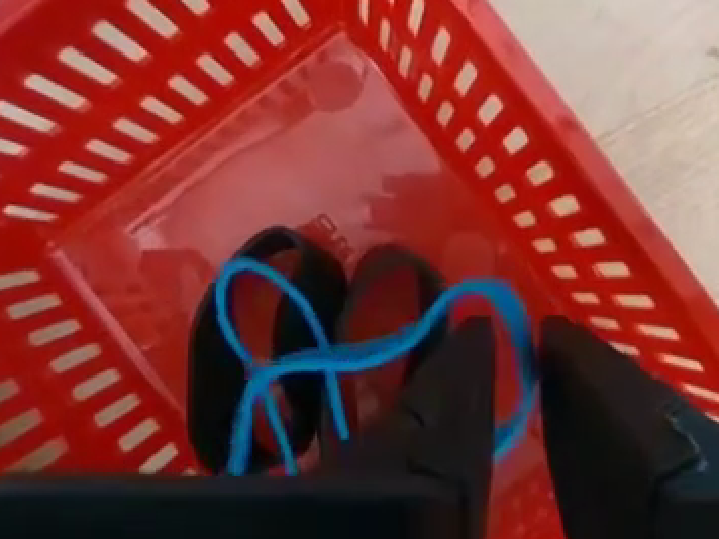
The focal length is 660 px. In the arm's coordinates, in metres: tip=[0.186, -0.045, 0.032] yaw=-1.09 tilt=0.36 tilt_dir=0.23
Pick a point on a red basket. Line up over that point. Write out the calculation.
Red basket: pixel (41, 166)
Where the gripper would land: (478, 312)
Error right in the image ≈ -0.088 m
Error up in the image ≈ 0.031 m
Image right, in the arm's axes = (cos(yaw), sin(yaw)) = (cos(-1.09), sin(-1.09)) = (0.462, -0.887)
Image up, in the arm's axes = (-sin(yaw), cos(yaw)) = (0.887, 0.462)
Move = error right × image right + error up × image up = -0.088 × (0.462, -0.887) + 0.031 × (0.887, 0.462) = (-0.013, 0.092) m
Goal = tip + move = (0.186, -0.045) + (-0.013, 0.092) = (0.173, 0.047) m
Length of the move = √((-0.013)² + 0.092²) = 0.093 m
Lined up before moving (within 0.02 m)? 0.093 ≥ 0.02, so no
